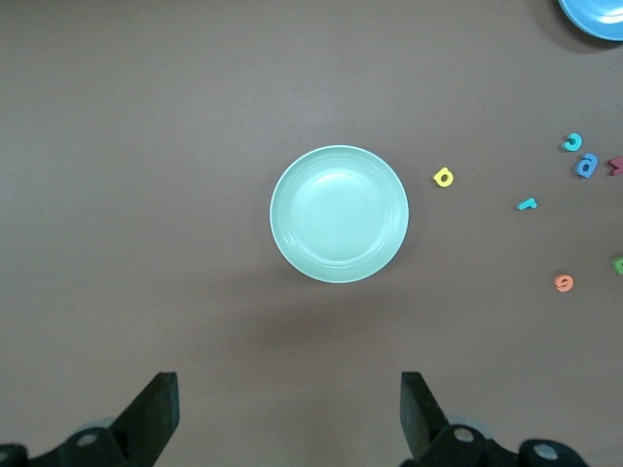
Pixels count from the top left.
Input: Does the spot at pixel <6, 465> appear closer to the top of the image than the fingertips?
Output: No
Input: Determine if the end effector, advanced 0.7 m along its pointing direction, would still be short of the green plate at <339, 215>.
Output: No
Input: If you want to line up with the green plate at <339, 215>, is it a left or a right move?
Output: Right
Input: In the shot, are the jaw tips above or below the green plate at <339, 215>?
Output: Below
